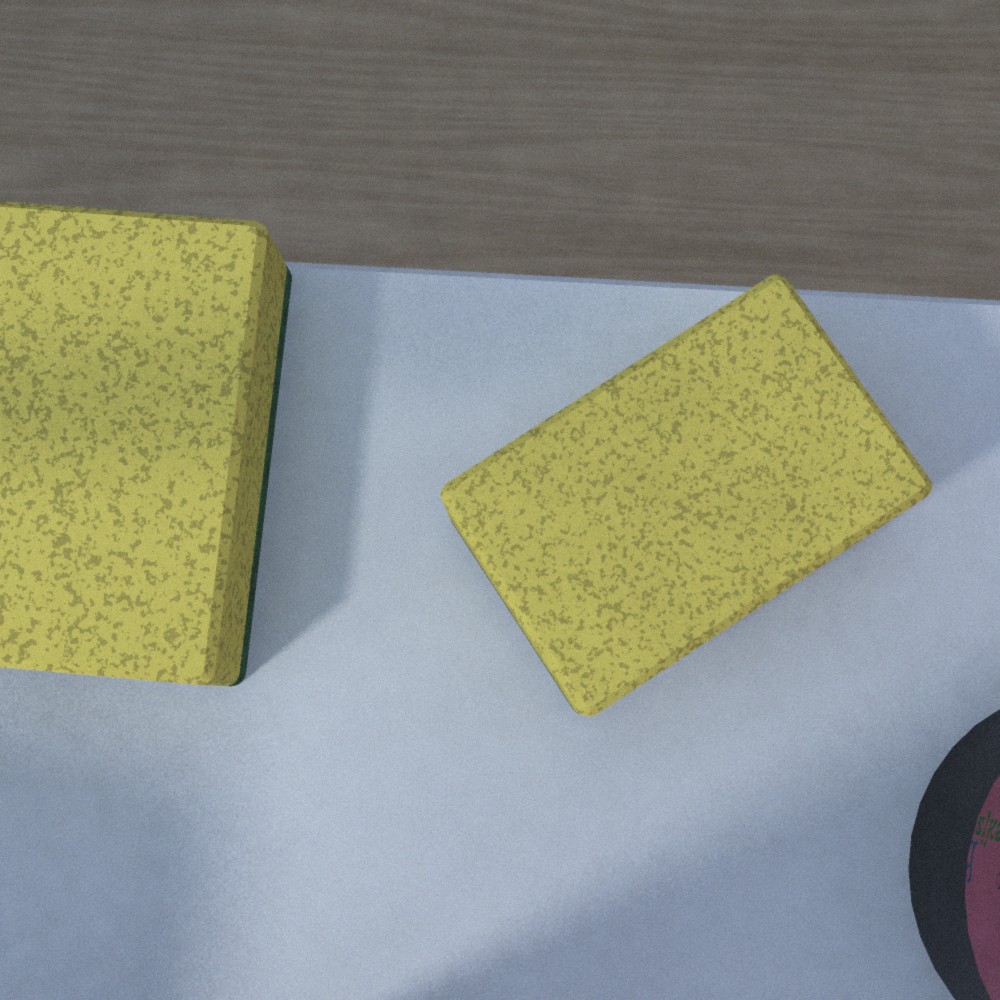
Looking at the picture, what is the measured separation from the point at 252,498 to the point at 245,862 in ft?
0.281

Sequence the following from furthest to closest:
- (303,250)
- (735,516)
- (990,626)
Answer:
(303,250) > (990,626) > (735,516)

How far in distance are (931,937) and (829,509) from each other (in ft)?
0.327

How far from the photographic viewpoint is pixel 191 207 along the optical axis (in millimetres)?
1032

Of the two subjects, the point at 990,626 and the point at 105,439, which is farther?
the point at 990,626

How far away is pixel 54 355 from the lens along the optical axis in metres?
0.291

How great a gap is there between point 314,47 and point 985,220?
0.550m

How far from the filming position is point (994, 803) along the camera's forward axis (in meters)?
0.260

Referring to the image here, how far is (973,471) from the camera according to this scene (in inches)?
12.45

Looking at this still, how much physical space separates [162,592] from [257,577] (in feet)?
0.122

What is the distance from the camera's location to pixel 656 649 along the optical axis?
0.904ft

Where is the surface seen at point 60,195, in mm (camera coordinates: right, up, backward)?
(-350, 243, -1036)

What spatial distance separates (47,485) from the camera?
0.286m

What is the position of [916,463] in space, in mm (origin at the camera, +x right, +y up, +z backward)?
(90, 8, -282)

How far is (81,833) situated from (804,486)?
186 millimetres

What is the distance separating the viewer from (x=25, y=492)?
0.938 ft

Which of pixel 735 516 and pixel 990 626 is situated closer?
pixel 735 516

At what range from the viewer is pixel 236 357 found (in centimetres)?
29.0

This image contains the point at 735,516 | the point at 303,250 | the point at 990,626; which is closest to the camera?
the point at 735,516

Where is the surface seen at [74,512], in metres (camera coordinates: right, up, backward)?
(-0.093, -0.003, -0.285)

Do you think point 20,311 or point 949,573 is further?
point 949,573

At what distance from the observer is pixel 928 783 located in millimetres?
305

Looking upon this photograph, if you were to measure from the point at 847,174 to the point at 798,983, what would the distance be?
838 mm
